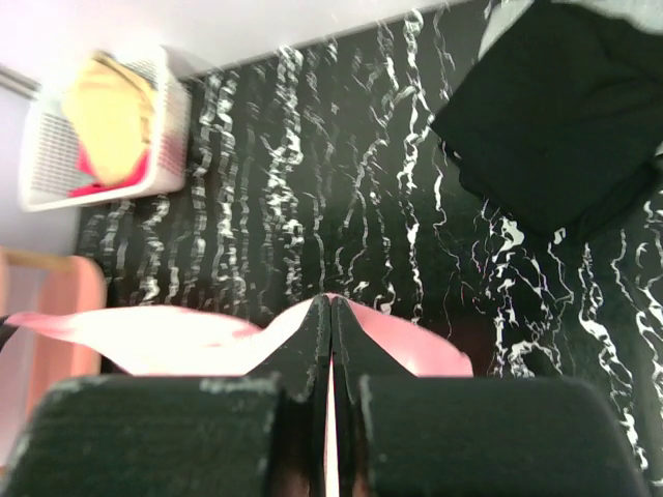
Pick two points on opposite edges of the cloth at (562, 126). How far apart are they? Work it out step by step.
Physical size: about 23.5 cm
Endpoints: (508, 211), (629, 24)
Apparent size = sqrt((629 - 508)^2 + (211 - 24)^2) = 223 px
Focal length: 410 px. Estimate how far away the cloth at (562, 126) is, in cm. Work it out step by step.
Distance from the camera = focal length * physical size / apparent size = 410 * 23.5 / 223 = 43.2 cm
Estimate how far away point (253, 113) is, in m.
0.70
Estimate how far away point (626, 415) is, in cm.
42.9
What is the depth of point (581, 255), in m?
0.47
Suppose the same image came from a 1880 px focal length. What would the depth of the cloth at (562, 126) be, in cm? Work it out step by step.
Distance from the camera = focal length * physical size / apparent size = 1880 * 23.5 / 223 = 198.1 cm
